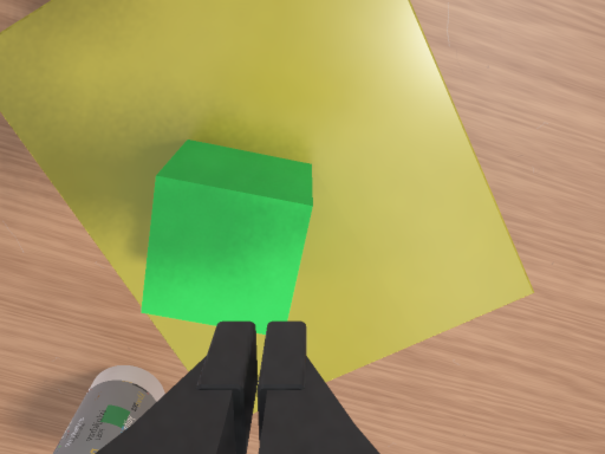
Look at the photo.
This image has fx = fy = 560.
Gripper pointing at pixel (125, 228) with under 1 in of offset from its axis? No
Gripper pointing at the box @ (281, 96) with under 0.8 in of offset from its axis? No
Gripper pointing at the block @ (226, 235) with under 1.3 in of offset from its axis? Yes
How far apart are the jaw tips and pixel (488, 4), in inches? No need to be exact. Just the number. 9
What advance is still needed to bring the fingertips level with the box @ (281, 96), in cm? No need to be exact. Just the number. 12
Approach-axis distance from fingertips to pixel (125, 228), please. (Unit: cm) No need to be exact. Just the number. 12
